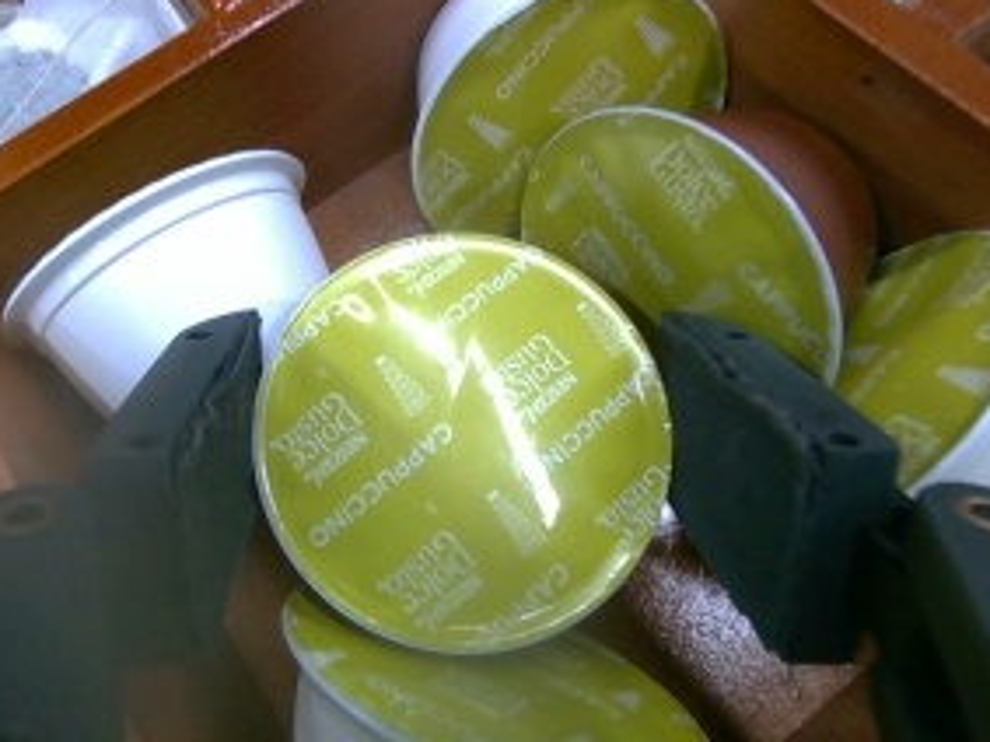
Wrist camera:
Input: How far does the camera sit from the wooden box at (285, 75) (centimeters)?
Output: About 12.4 centimeters.
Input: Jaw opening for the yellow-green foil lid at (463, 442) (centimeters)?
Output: About 4.6 centimeters.
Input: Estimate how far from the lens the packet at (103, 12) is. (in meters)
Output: About 0.129 meters.
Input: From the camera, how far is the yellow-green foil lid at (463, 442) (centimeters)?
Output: About 8.2 centimeters.
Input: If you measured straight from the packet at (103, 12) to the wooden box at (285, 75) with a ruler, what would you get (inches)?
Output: About 1.4 inches.
